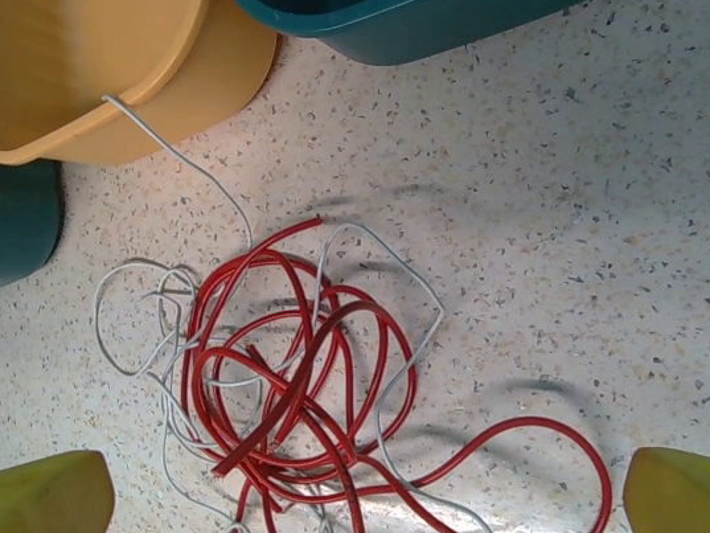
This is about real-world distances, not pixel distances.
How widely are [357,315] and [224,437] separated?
89mm

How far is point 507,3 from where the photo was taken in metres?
0.168

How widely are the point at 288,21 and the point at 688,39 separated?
13.4cm

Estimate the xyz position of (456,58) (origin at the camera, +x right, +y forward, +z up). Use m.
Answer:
(0.041, 0.210, 0.083)

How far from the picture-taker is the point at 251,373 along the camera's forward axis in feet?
0.820

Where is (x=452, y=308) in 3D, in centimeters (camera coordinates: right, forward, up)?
(3.9, 20.7, -1.7)

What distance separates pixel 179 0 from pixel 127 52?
42 mm

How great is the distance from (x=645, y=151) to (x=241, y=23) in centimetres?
16.0

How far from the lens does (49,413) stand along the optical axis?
12.36 inches

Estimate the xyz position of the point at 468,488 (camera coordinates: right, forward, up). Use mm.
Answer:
(45, 201, -88)

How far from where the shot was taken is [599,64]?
0.186 m

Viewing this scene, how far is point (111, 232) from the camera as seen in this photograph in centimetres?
29.5

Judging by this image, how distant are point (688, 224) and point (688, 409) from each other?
0.062 m

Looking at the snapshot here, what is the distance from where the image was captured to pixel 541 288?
7.56 inches

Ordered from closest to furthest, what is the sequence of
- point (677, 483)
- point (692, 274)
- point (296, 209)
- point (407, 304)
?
point (677, 483) → point (692, 274) → point (407, 304) → point (296, 209)

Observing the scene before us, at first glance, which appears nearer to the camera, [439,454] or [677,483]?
[677,483]

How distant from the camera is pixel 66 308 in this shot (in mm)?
309

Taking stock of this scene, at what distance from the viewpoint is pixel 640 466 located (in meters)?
0.087

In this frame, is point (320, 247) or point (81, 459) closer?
point (81, 459)

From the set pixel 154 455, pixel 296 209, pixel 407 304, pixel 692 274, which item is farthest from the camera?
pixel 154 455

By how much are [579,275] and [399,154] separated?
0.285ft

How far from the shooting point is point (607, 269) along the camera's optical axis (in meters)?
0.183

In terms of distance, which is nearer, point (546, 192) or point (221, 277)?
point (546, 192)
